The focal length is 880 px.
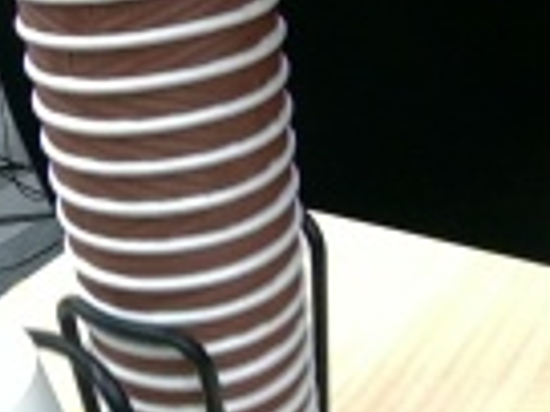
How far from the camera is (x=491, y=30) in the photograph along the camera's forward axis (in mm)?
759

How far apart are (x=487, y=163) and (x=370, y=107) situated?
4.90 inches

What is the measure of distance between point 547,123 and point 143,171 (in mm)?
570

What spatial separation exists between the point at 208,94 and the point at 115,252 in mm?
64

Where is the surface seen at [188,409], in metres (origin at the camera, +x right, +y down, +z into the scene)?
(-0.031, 0.073, 0.314)

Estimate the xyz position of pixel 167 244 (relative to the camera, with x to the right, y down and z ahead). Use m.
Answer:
(-0.035, 0.012, 0.282)

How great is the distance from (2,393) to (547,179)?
0.639m

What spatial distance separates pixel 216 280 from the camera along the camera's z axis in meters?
0.290

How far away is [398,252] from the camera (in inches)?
21.51

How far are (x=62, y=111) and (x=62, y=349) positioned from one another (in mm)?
78

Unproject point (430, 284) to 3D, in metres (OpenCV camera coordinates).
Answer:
(0.087, 0.045, 0.513)

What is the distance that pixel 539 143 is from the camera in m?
0.782

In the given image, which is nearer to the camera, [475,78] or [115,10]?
[115,10]

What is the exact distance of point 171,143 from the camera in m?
0.267

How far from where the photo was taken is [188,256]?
285 mm

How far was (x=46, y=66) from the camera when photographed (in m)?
0.264

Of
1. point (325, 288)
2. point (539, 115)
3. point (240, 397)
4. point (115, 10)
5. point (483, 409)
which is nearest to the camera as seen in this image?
point (115, 10)

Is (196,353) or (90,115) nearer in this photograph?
(90,115)

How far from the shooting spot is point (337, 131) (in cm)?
90.3

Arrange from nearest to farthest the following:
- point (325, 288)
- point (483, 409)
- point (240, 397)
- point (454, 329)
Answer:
point (240, 397) → point (325, 288) → point (483, 409) → point (454, 329)

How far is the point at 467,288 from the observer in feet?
1.666

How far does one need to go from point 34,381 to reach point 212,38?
112 mm

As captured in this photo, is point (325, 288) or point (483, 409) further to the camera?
point (483, 409)
